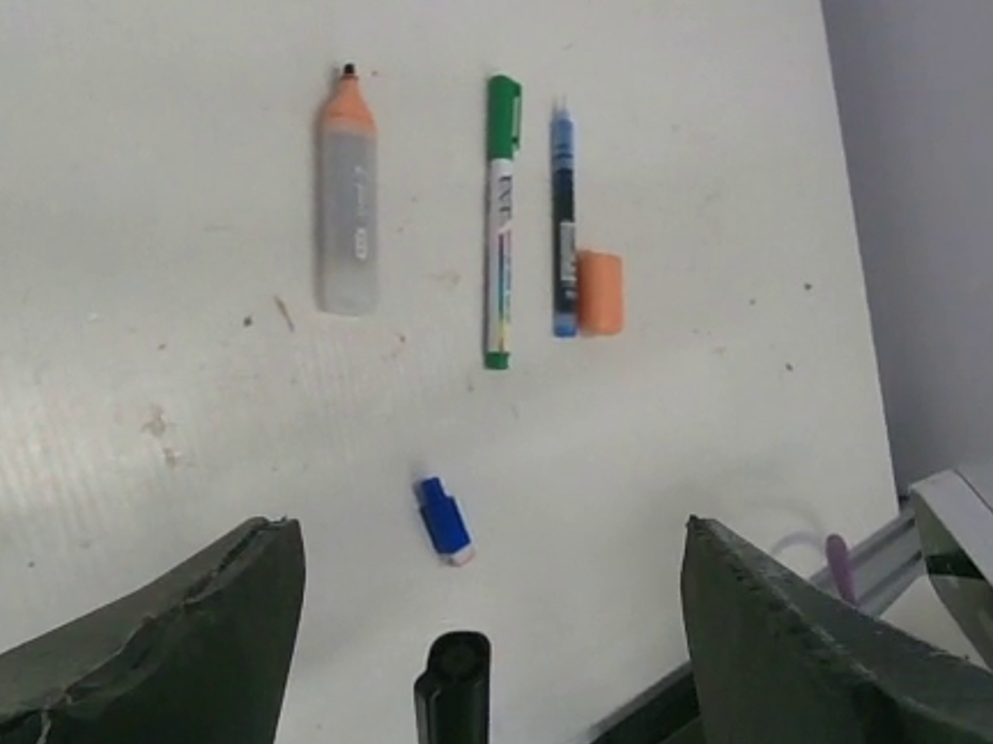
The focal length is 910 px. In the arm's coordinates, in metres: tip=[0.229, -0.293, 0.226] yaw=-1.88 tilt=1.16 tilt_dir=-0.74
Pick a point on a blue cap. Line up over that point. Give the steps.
Blue cap: at (444, 522)
Going straight down, the gripper lands at: (70, 531)
Error right in the picture ≈ 0.152 m
Error up in the picture ≈ 0.004 m
Picture right, in the arm's axes = (cos(yaw), sin(yaw)) = (cos(-1.88), sin(-1.88)) = (-0.304, -0.953)
Picture up, in the arm's axes = (-sin(yaw), cos(yaw)) = (0.953, -0.304)
Move = error right · picture right + error up · picture up = 0.152 · (-0.304, -0.953) + 0.004 · (0.953, -0.304) = (-0.042, -0.146) m
Target = tip + move = (0.229, -0.293) + (-0.042, -0.146) = (0.187, -0.439) m
Distance to move = √((-0.042)² + (-0.146)²) = 0.152 m
Lined up already (within 0.02 m)? 0.152 ≥ 0.02, so no
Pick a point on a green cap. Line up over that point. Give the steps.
Green cap: at (504, 97)
Going straight down, the gripper lands at: (70, 531)
Error right in the picture ≈ 0.179 m
Error up in the picture ≈ 0.205 m
Picture right, in the arm's axes = (cos(yaw), sin(yaw)) = (cos(-1.88), sin(-1.88)) = (-0.304, -0.953)
Picture up, in the arm's axes = (-sin(yaw), cos(yaw)) = (0.953, -0.304)
Move = error right · picture right + error up · picture up = 0.179 · (-0.304, -0.953) + 0.205 · (0.953, -0.304) = (0.141, -0.233) m
Target = tip + move = (0.229, -0.293) + (0.141, -0.233) = (0.370, -0.526) m
Distance to move = √(0.141² + (-0.233)²) = 0.272 m
Lined up already (within 0.02 m)? 0.272 ≥ 0.02, so no
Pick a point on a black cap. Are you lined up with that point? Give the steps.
Black cap: at (458, 662)
Going straight down, the gripper lands at: (70, 531)
Error right in the picture ≈ 0.006 m
Error up in the picture ≈ -0.021 m
Picture right, in the arm's axes = (cos(yaw), sin(yaw)) = (cos(-1.88), sin(-1.88)) = (-0.304, -0.953)
Picture up, in the arm's axes = (-sin(yaw), cos(yaw)) = (0.953, -0.304)
Move = error right · picture right + error up · picture up = 0.006 · (-0.304, -0.953) + (-0.021) · (0.953, -0.304) = (-0.022, 0.001) m
Target = tip + move = (0.229, -0.293) + (-0.022, 0.001) = (0.207, -0.292) m
Distance to move = √((-0.022)² + 0.001²) = 0.022 m
Lined up (within 0.02 m)? 0.022 ≥ 0.02, so no
